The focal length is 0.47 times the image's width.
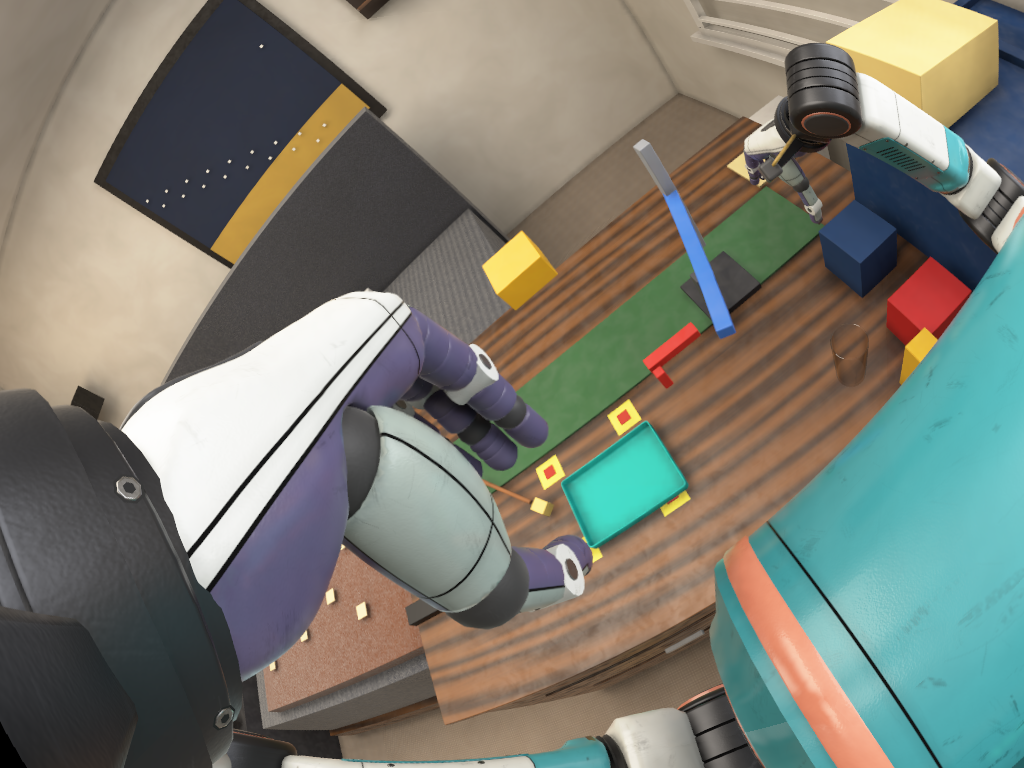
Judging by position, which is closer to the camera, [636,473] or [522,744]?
[636,473]

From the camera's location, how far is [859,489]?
0.335 ft

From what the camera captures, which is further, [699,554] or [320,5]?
[320,5]

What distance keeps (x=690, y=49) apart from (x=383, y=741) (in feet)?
12.47

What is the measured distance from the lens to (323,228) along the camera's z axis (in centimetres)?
204.1

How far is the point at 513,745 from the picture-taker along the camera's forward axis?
147.9 cm

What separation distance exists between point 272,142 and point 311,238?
604mm

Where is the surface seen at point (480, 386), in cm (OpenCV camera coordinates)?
(-1.1, 0.1, 16.3)

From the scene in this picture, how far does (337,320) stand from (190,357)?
2752mm

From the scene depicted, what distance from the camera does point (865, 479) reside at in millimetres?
103

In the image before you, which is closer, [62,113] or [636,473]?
[636,473]

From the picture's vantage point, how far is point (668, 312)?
985 mm

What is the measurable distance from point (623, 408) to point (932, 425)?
88.9cm

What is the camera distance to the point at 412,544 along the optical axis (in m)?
0.08

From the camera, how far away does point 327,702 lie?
141.0cm

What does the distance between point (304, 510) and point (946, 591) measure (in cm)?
12.6

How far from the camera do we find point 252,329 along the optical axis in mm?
2265

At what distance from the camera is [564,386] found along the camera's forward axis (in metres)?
1.08

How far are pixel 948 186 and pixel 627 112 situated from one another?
2.63 m

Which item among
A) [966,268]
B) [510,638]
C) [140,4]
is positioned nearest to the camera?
[966,268]

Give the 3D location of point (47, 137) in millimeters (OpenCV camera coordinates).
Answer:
(-2480, -1316, 1429)

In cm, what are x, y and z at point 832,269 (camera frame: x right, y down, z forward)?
(62.5, -22.3, 76.9)

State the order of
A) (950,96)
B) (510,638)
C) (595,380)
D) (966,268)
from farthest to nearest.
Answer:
1. (595,380)
2. (510,638)
3. (966,268)
4. (950,96)
